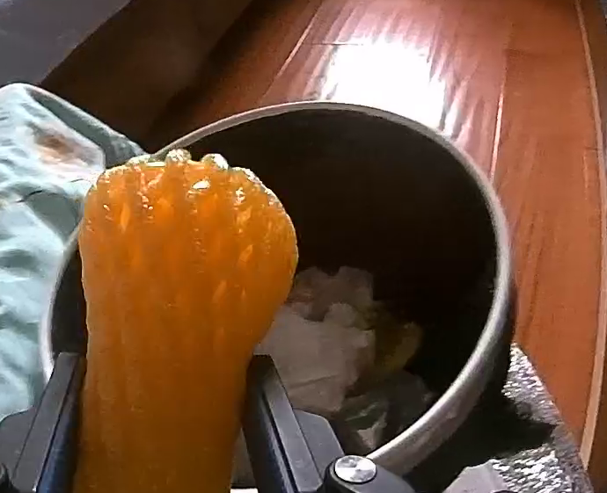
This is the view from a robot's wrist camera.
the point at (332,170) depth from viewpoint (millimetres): 289
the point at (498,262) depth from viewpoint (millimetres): 187
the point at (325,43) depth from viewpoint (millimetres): 1226
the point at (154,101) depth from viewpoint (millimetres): 1039
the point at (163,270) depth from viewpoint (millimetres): 95
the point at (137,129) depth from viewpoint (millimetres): 1010
